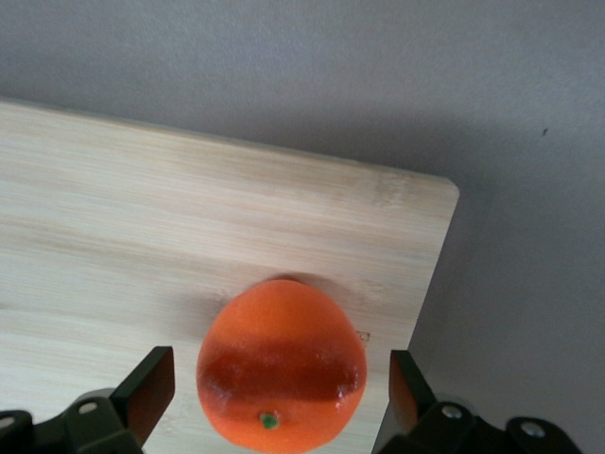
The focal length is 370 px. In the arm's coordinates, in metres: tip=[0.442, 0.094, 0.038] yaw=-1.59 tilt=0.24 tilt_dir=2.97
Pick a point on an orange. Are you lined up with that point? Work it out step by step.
Orange: at (282, 369)
Where the gripper would land: (282, 369)
Gap right in the image ≈ 0.003 m
Gap up in the image ≈ 0.016 m
Image right, in the arm's axes = (cos(yaw), sin(yaw)) = (cos(-1.59), sin(-1.59)) = (-0.019, -1.000)
Image up, in the arm's axes = (-sin(yaw), cos(yaw)) = (1.000, -0.019)
Move = gap right × image right + gap up × image up = 0.003 × (-0.019, -1.000) + 0.016 × (1.000, -0.019) = (0.016, -0.003) m
New position = tip + move = (0.442, 0.094) + (0.016, -0.003) = (0.458, 0.091) m
Distance to move = √(0.016² + (-0.003)²) = 0.016 m
Lined up (within 0.02 m)? 0.016 < 0.02, so yes
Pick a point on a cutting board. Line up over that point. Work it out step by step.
Cutting board: at (137, 226)
Where the gripper would land: (282, 369)
Gap right in the image ≈ -0.071 m
Gap up in the image ≈ 0.059 m
Image right, in the arm's axes = (cos(yaw), sin(yaw)) = (cos(-1.59), sin(-1.59)) = (-0.019, -1.000)
Image up, in the arm's axes = (-sin(yaw), cos(yaw)) = (1.000, -0.019)
Move = gap right × image right + gap up × image up = -0.071 × (-0.019, -1.000) + 0.059 × (1.000, -0.019) = (0.060, 0.070) m
New position = tip + move = (0.442, 0.094) + (0.060, 0.070) = (0.502, 0.164) m
Distance to move = √(0.060² + 0.070²) = 0.092 m
Already lined up (within 0.02 m)? 0.092 ≥ 0.02, so no
